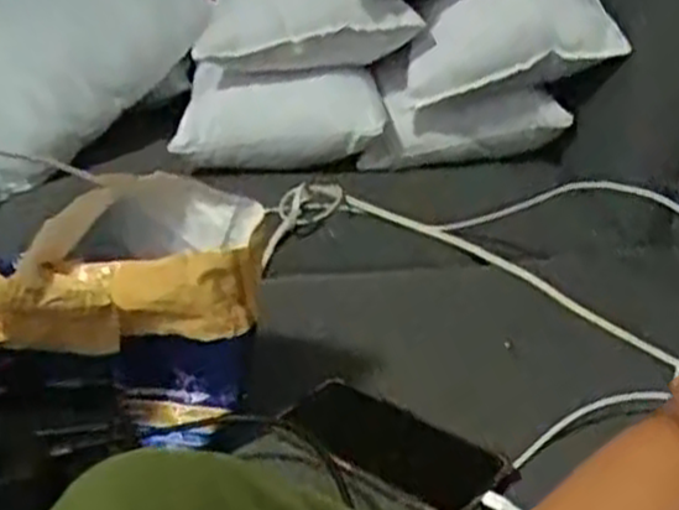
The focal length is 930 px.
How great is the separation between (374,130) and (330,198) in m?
0.13

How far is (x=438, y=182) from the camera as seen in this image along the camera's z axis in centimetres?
116.9

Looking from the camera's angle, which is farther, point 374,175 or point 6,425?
point 374,175

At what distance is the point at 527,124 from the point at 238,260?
24.95 inches

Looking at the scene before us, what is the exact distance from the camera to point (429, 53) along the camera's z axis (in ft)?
3.64

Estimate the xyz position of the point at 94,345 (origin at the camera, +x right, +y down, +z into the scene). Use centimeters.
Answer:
(-17.2, 6.4, 65.3)

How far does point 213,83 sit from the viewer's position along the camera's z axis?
3.725 feet

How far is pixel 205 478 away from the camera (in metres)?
0.39

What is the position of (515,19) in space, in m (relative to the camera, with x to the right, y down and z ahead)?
(0.200, -0.269, 1.072)

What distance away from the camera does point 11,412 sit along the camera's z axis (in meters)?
0.67

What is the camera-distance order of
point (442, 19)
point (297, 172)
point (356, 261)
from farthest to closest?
1. point (297, 172)
2. point (442, 19)
3. point (356, 261)

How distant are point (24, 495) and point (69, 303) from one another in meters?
0.12

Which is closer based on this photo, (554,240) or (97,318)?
(97,318)

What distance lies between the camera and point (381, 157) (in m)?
1.16

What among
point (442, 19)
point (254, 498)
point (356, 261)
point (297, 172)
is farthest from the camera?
point (297, 172)

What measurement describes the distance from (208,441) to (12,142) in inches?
38.58

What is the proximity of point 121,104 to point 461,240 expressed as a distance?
1.630ft

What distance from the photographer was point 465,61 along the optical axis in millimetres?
1103

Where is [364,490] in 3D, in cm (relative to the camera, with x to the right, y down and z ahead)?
(1.7, 16.1, 63.9)

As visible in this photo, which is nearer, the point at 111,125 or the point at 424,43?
the point at 424,43

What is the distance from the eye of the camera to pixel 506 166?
1.18m

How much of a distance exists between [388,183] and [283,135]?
14.3cm

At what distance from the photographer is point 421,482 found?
2.338 ft
